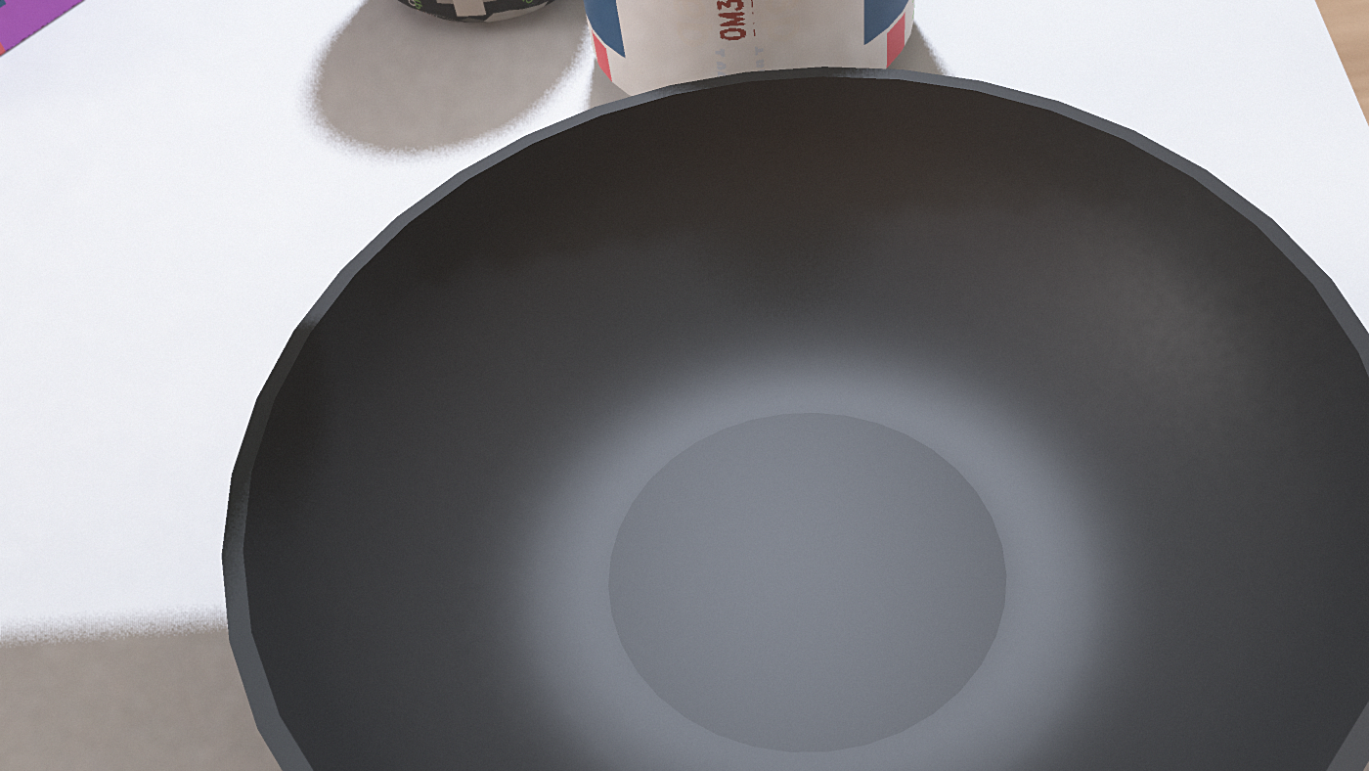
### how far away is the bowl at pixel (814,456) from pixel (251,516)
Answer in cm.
About 9.6 cm.

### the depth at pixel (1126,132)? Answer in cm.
About 21.4 cm.

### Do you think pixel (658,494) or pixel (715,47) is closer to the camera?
Pixel (658,494).

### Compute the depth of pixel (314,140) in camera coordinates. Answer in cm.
About 31.1 cm.

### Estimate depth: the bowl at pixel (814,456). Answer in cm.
About 22.7 cm.

